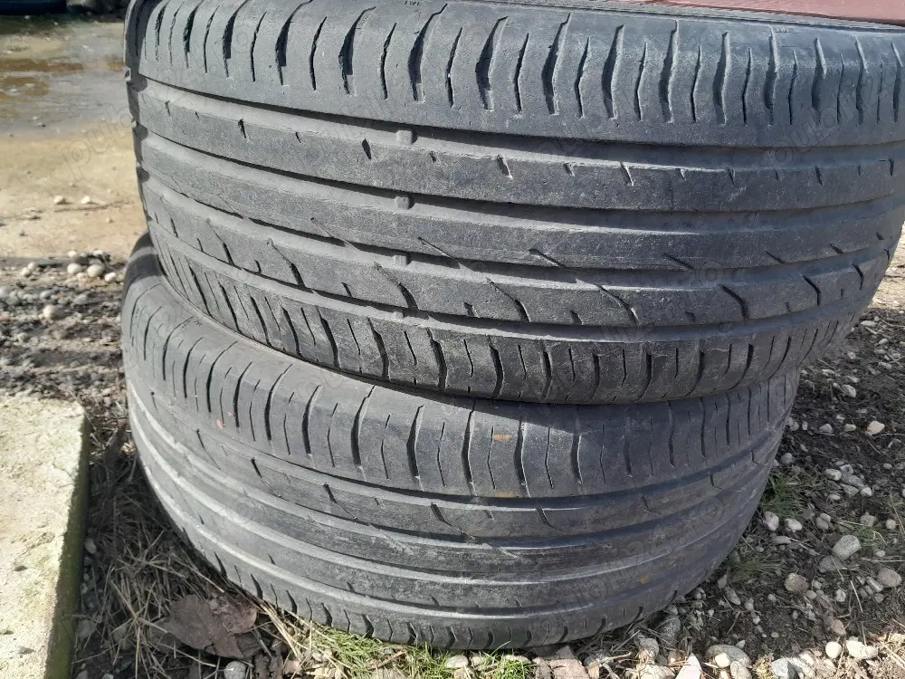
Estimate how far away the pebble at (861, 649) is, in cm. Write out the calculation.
Edge pixels: (845, 643), (877, 656)
Real size ≈ 2.7 cm
Size in the image = √((877 - 845)² + (656 - 643)²) = 35 px
Focal length ≈ 710 px
Depth = focal length · real size / size in the image = 710 · 2.7 / 35 = 54.8 cm
